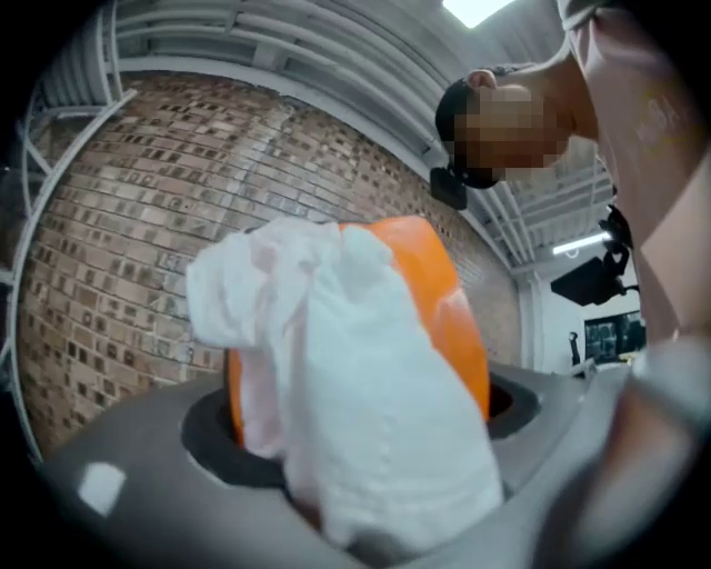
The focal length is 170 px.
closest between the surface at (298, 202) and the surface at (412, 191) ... The surface at (298, 202).
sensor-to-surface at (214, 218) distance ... 40.8 cm.
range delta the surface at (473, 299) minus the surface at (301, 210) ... 69.1 cm.
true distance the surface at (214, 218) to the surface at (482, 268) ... 209.5 cm.
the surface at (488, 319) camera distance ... 142.6 cm.
